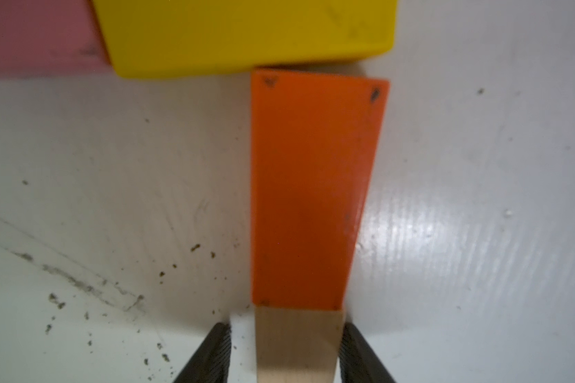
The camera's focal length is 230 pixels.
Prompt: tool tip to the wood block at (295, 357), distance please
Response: 17mm.

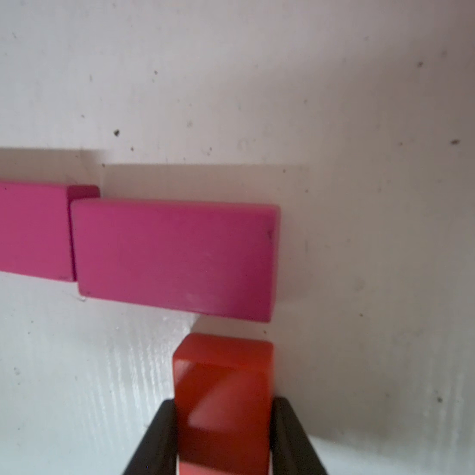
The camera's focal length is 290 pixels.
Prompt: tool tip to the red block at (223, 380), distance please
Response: 19mm.

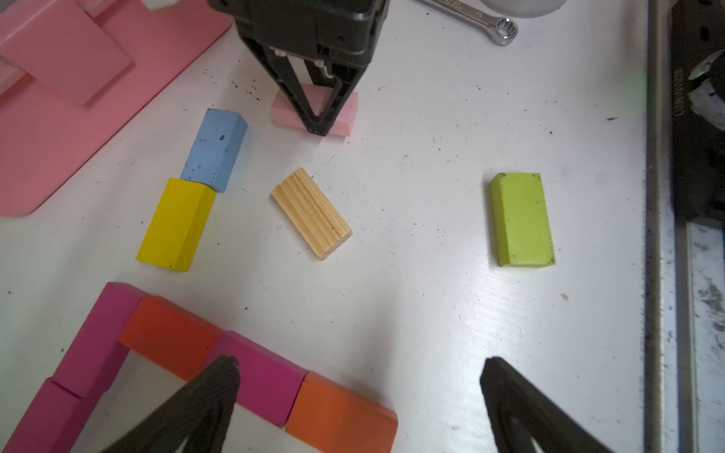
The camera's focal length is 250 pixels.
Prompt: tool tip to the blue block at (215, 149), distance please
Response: 181mm.

